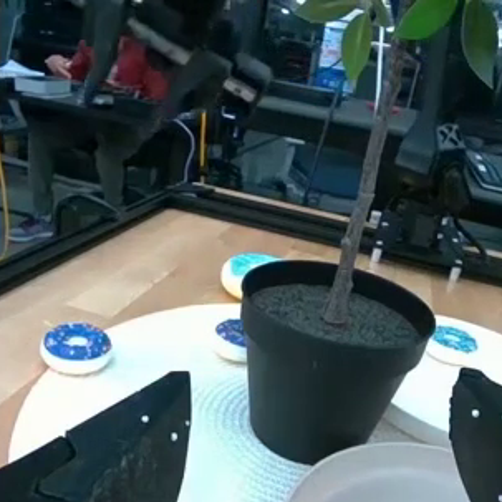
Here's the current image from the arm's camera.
Input: Of two statements, 'the blue-iced donut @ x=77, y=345 is left of the centre' and 'the blue-iced donut is right of the centre', which is true, the first or the second?
Output: the first
Input: If this photo were flipped top to bottom, which half would the blue-iced donut appear in, right or left?
Output: left
